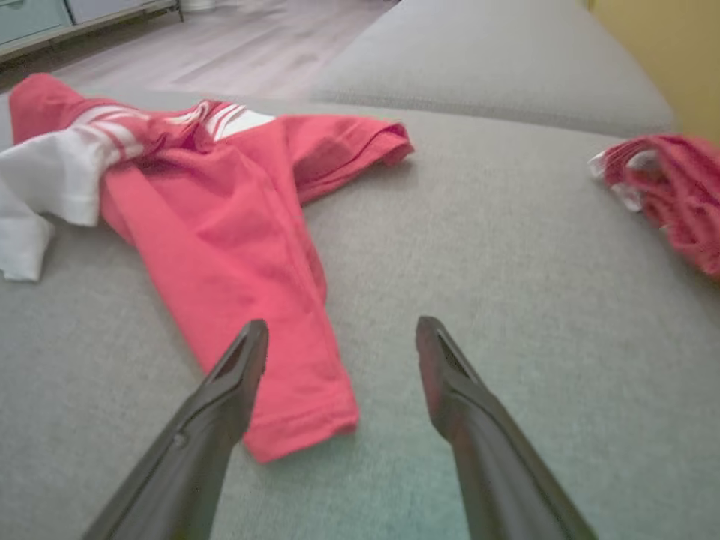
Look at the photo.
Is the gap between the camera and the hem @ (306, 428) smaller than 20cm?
Yes
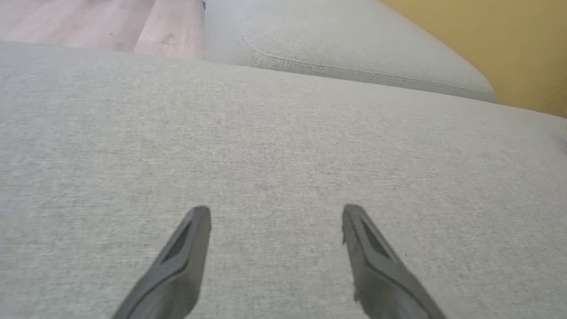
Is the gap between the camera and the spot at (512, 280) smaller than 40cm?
Yes
